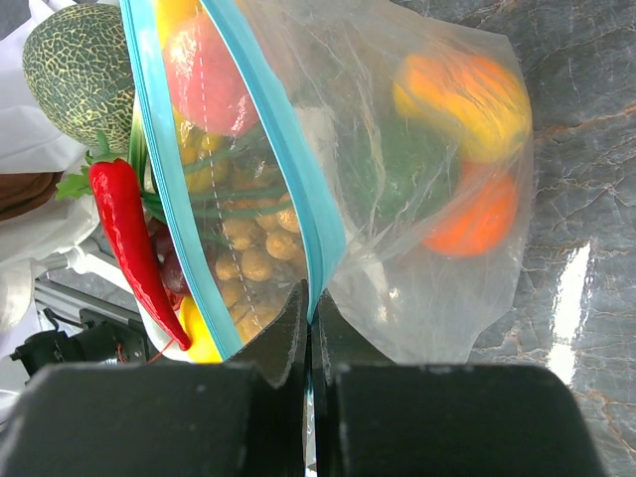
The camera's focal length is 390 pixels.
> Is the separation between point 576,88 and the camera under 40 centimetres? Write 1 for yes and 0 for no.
1
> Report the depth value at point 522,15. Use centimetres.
Somewhere near 27.2 centimetres.
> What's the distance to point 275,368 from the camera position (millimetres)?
Around 74 millimetres.
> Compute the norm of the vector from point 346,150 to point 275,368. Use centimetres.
roughly 21.9 centimetres
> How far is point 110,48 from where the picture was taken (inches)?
Looks like 11.4 inches.
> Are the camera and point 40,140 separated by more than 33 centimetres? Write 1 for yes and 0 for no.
1
